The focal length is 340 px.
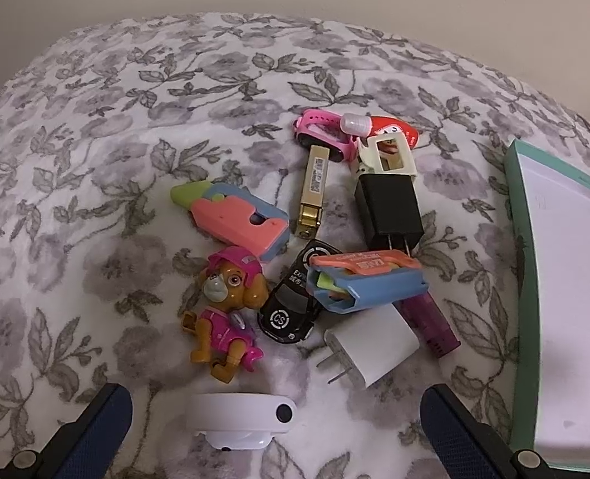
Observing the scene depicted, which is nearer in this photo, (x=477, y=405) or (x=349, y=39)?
(x=477, y=405)

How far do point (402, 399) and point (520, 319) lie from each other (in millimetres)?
118

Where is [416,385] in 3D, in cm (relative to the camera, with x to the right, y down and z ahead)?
(8.0, 9.2, 19.7)

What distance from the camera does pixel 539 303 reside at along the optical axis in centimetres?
19.5

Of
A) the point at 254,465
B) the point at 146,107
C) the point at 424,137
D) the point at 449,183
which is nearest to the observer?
the point at 254,465

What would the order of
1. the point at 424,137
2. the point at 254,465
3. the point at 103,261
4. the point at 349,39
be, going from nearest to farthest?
the point at 254,465 < the point at 103,261 < the point at 424,137 < the point at 349,39

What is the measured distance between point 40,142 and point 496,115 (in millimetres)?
564

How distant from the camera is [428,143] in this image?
31.8 cm

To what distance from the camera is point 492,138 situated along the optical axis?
0.334 m

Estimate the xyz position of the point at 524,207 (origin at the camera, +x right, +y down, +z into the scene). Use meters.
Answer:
(0.197, -0.035, 0.246)

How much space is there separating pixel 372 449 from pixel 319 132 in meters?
0.268

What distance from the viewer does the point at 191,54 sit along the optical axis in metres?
0.418

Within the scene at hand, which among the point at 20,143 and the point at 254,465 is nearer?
the point at 254,465

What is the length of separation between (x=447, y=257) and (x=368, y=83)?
0.767 feet

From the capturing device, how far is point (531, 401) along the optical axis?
166 millimetres

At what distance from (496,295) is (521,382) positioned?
2.81 inches

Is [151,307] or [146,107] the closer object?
[151,307]

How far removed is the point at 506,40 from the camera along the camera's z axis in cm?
40.2

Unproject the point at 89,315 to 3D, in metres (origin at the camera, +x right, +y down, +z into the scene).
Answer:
(-0.152, 0.053, 0.217)

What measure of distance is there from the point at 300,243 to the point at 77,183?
0.756ft

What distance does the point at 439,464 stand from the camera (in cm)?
16.9

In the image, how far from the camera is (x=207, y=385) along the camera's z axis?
195 millimetres

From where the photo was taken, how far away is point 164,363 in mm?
201
